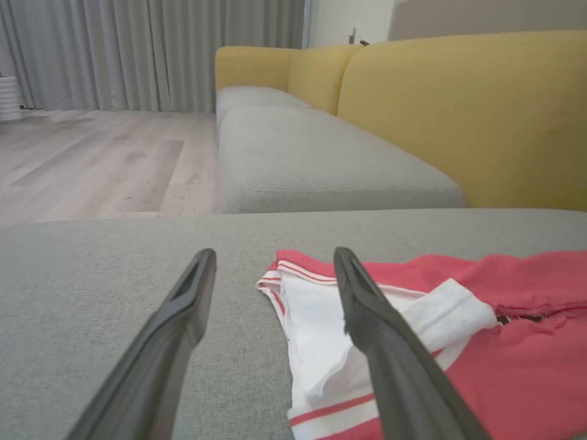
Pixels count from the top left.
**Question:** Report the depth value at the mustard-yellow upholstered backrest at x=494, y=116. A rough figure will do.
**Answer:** Approximately 708 mm.

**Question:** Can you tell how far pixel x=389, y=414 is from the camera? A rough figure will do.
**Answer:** Roughly 66 mm.

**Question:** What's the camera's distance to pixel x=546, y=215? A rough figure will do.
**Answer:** 497 mm.

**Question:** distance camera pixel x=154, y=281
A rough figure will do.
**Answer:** That's 255 mm.

